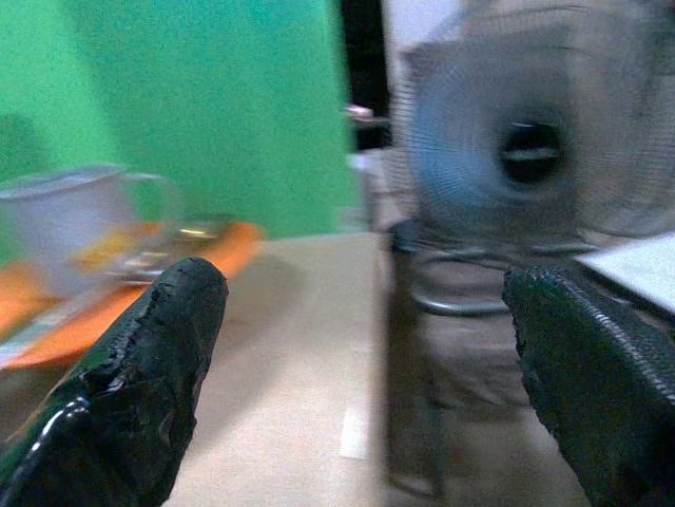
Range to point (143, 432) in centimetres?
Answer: About 6.3 centimeters from the camera.
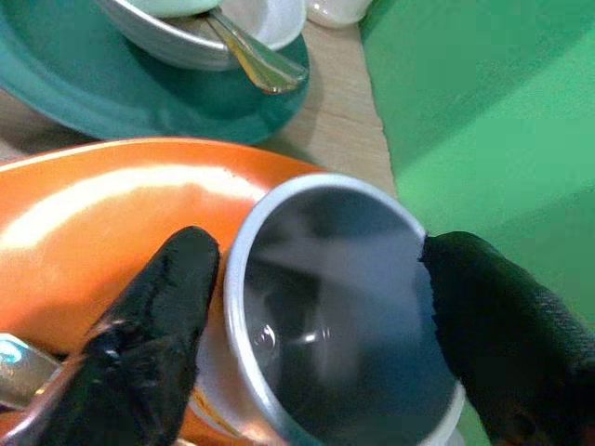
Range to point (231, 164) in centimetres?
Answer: About 18.2 centimeters from the camera.
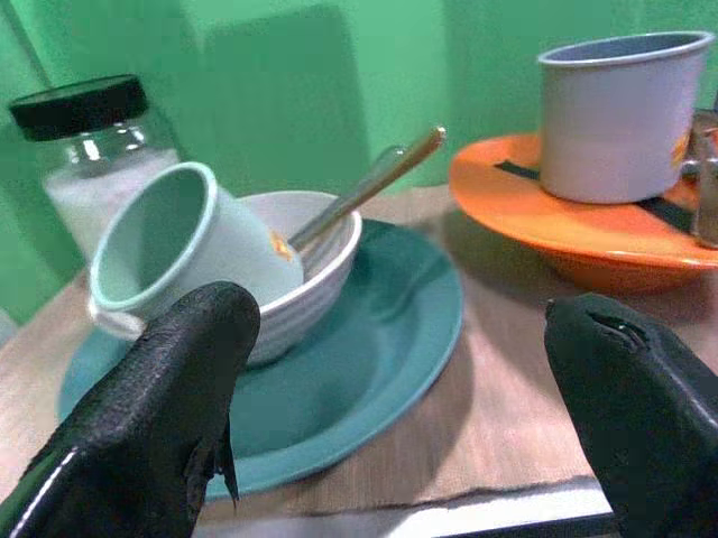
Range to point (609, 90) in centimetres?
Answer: About 21.9 centimeters from the camera.
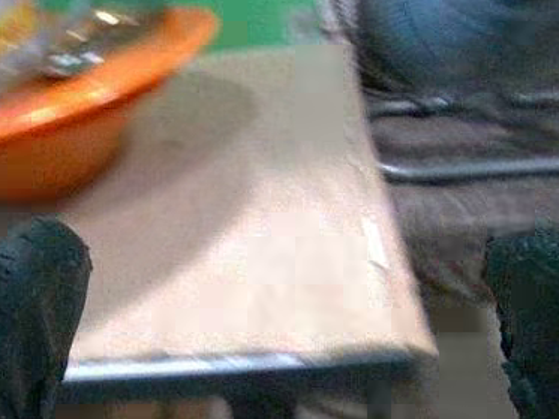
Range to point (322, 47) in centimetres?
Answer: About 44.9 centimeters from the camera.
